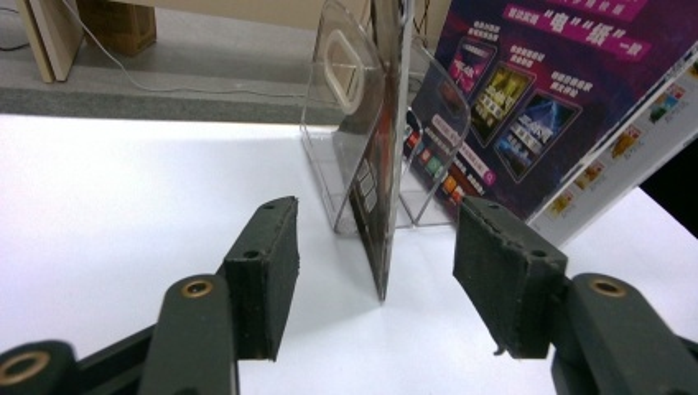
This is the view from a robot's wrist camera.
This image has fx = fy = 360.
Need depth of the spot at pixel (283, 134) from the camera. Report lengths in centimeters. Answer in JSON.
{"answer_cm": 39.3}
Calculate the distance from the spot at pixel (305, 272) to the spot at pixel (97, 275). Report lengths in centimeters. Answer in JSON.
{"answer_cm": 13.9}
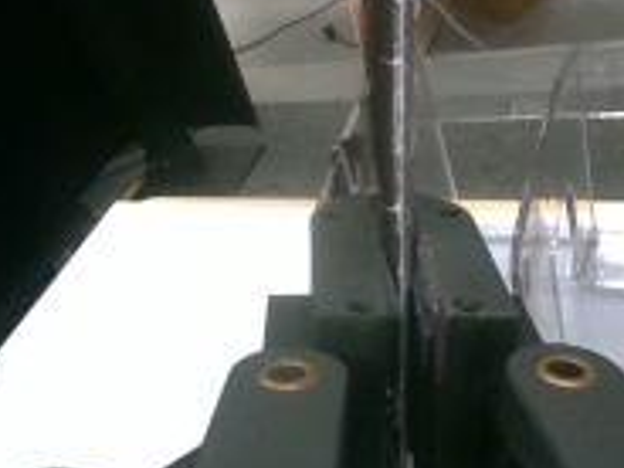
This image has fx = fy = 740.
Need depth of the spot at pixel (208, 66) from the camera. Report lengths in centimeters. Answer in JSON.
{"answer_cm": 161.1}
Calculate the distance from the spot at pixel (266, 45) to the spot at pixel (1, 66). Report lengths in centimeters. Answer in JSON.
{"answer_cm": 96.1}
